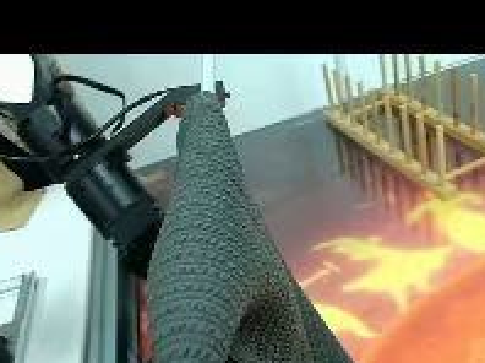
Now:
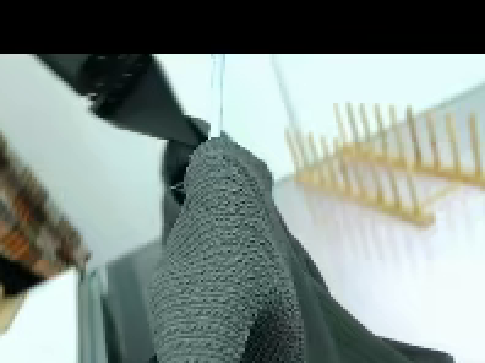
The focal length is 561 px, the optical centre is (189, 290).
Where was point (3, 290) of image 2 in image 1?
[22, 186]
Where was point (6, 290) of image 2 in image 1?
[25, 186]
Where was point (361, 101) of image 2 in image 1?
out of view
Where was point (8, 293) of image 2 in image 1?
[27, 189]
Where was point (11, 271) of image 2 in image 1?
[30, 168]
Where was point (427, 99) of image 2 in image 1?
out of view
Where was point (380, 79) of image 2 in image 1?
out of view
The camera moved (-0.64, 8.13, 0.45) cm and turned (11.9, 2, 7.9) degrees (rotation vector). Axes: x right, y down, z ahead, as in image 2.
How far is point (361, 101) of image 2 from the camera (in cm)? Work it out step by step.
Same point in image 1: out of view, so can't triangulate
Depth ≈ 115.6 cm
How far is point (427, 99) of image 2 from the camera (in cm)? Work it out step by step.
Same point in image 1: out of view, so can't triangulate
Depth ≈ 115.6 cm
